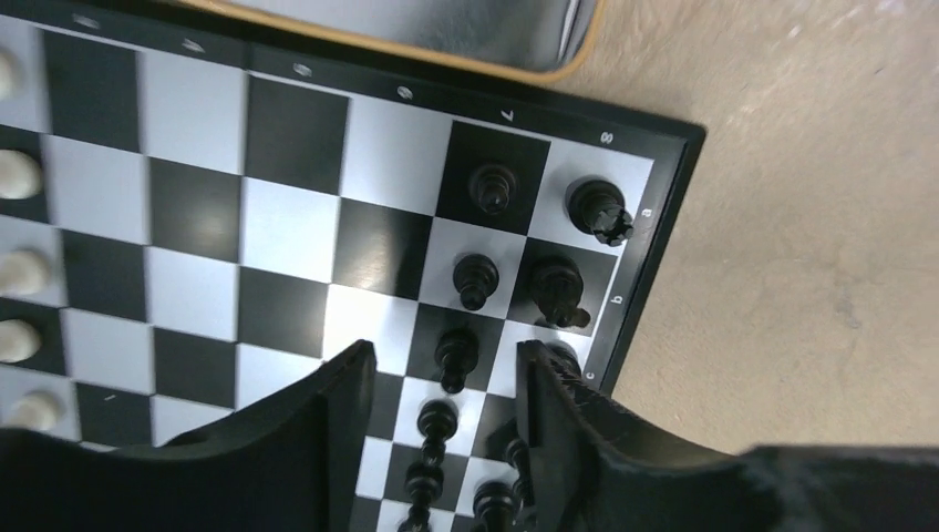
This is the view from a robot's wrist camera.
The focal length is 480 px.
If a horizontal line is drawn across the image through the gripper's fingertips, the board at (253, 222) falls above it.
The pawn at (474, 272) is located 2.8 cm from the end effector's fingertips.
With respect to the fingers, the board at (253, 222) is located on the left.
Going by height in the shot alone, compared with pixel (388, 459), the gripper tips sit higher.
